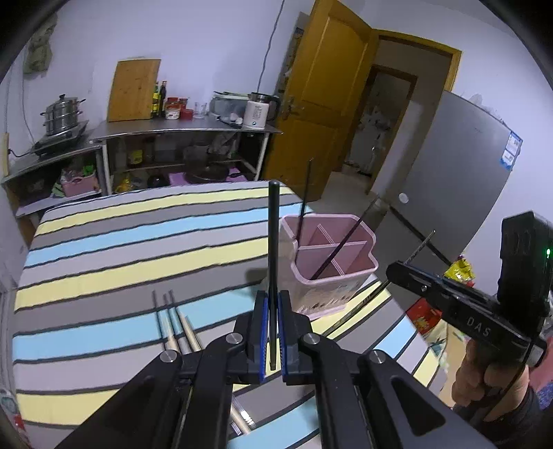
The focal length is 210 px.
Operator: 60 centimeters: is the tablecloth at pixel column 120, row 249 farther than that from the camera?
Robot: No
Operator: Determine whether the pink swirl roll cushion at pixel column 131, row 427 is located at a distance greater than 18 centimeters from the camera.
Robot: No pink swirl roll cushion visible
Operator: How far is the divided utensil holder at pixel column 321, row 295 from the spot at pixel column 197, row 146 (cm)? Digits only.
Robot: 145.5
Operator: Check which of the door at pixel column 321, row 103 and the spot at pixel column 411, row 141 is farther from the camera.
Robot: spot at pixel column 411, row 141
